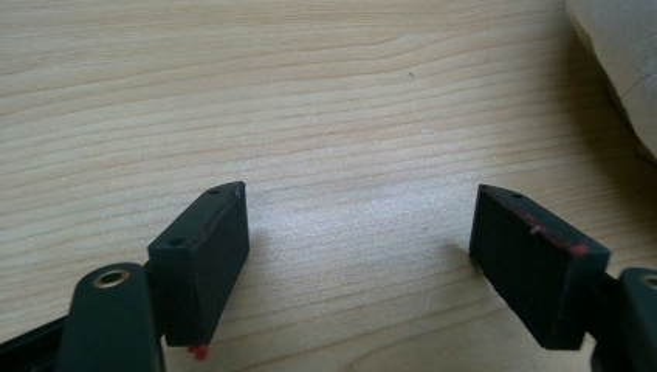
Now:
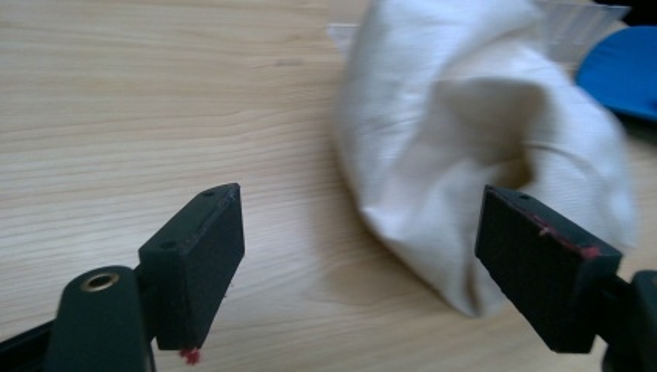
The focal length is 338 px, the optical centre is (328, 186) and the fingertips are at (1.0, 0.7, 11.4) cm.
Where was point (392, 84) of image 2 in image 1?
out of view
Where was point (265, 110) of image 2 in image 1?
[434, 35]
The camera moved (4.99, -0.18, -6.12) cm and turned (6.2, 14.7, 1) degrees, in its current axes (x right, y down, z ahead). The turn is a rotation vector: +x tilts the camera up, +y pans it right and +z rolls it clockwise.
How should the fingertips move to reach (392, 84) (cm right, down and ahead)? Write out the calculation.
Match in image 1: out of view, so can't triangulate
Estimated depth ≈ 16.4 cm
Right of the camera = (x − centre x) × depth / focal length = (392 − 328) × 16.4 / 338 = 3.1 cm
Down from the camera = (y − centre y) × depth / focal length = (84 − 186) × 16.4 / 338 = -4.9 cm
Offset = (right, down, depth) − fingertips = (3.1, -4.9, 16.4) − (1.0, 0.7, 11.4) = (2.1, -5.6, 5.0) cm
Would closing now pinch that exact spot? no
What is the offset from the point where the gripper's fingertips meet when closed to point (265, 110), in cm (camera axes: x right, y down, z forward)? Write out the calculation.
Match in image 1: (434, 35)
Lens distortion: small
Corrected for the turn = (434, 35) rotated by (-6.2, -14.7, -1) degrees = (340, 82)
Disparity in x = 340 − 265 = 75 px
Pixels from centre = 340 − 328 = 12 px
Depth = (focal length × move right − pixels from centre × move ahead) / disparity = (338 × 4.99 − 12 × (-6.12)) / 75 = (1686.62 − (-73.44)) / 75 = 1760.06 / 75 = 23.5 cm
Right of the camera = (x − centre x) × depth / focal length = (265 − 328) × 23.5 / 338 = -4.4 cm
Down from the camera = (y − centre y) × depth / focal length = (110 − 186) × 23.5 / 338 = -5.3 cm
Offset = (right, down, depth) − fingertips = (-4.4, -5.3, 23.5) − (1.0, 0.7, 11.4) = (-5.4, -6.0, 12.1) cm
Would closing now pinch that exact spot? no
